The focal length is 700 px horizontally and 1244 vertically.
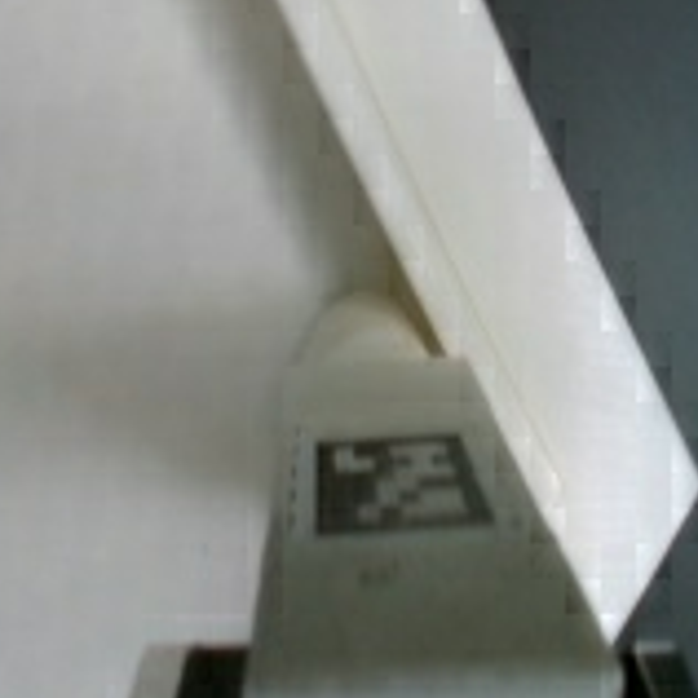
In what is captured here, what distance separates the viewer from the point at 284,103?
5.74 inches

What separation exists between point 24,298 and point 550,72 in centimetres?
11.5

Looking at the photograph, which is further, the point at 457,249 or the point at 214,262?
the point at 214,262

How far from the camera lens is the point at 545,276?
0.412ft

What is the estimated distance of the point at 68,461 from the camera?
0.150 metres

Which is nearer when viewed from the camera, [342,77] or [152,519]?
[342,77]

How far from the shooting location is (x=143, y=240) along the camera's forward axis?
14.7 cm

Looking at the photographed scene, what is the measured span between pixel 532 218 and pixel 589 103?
3.8 centimetres

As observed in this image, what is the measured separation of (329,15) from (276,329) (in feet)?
0.149

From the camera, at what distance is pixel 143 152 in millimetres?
145

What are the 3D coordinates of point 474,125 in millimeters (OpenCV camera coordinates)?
(22, -22, 122)

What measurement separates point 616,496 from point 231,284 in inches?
3.18

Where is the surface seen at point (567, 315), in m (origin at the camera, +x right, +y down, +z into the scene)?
(0.040, -0.003, 0.127)

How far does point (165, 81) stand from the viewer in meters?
0.144

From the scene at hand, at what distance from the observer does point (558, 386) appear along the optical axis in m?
0.128

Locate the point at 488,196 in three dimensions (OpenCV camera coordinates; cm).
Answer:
(2.5, -1.5, 12.3)

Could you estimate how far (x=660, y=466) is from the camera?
5.15 inches

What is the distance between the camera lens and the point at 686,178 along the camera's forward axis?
0.156 metres

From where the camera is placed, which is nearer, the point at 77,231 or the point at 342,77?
the point at 342,77

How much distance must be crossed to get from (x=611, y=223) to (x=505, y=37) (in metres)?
0.034
